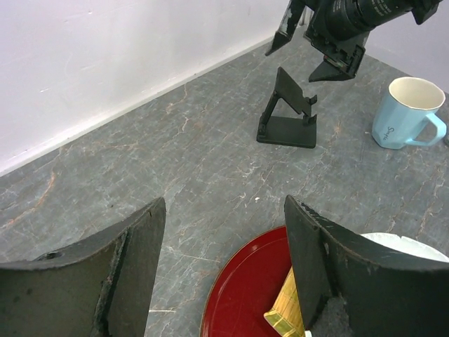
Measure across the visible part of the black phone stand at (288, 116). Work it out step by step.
Physical size ≈ 12.0 cm
Endpoints: (286, 144), (293, 79)
Size in the image = √((293 − 286)² + (144 − 79)²) = 65 px
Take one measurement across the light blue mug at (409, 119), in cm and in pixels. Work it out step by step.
Physical size ≈ 11.3 cm
Endpoints: (409, 77), (409, 144)
Size in the image = 144 − 77 = 67 px
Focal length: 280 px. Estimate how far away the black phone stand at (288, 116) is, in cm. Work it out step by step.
Depth = focal length × physical size / size in the image = 280 × 12.0 / 65 = 51.7 cm
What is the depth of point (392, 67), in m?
0.661
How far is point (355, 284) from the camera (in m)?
0.068
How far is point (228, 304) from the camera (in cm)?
36.4
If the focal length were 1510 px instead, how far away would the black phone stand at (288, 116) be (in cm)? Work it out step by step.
Depth = focal length × physical size / size in the image = 1510 × 12.0 / 65 = 278.8 cm
